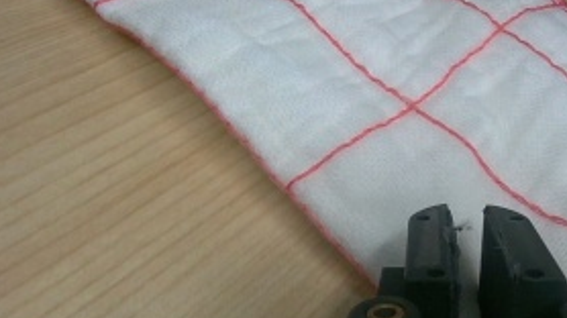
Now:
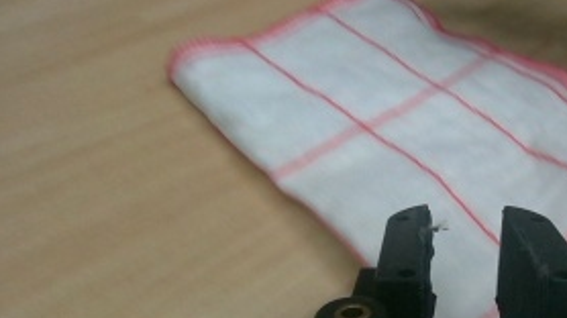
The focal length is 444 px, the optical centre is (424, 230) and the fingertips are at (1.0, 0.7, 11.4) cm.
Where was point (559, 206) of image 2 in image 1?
[444, 39]
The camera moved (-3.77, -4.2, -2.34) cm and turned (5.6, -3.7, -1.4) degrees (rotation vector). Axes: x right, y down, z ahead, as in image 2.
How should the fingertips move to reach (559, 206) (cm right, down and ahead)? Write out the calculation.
Match in image 1: (444, 39)
Lens distortion: small
Corrected for the turn = (444, 39) rotated by (-5.6, 3.7, 1.4) degrees = (476, 89)
Disparity in y = 89 − 206 = -117 px
Pixels from centre = 89 − 230 = -141 px
Depth = (focal length × move down − pixels from centre × move ahead) ÷ disparity = (444 × (-4.2) − (-141) × (-2.34)) ÷ (-117) = (-1864.8 − 329.94) ÷ (-117) = -2194.74 ÷ (-117) = 18.8 cm
Right of the camera = (x − centre x) × depth ÷ focal length = (559 − 424) × 18.8 ÷ 444 = 5.7 cm
Down from the camera = (y − centre y) × depth ÷ focal length = (206 − 230) × 18.8 ÷ 444 = -1.0 cm
Offset = (right, down, depth) − fingertips = (5.7, -1.0, 18.8) − (1.0, 0.7, 11.4) = (4.7, -1.7, 7.4) cm
Between the fingers? no
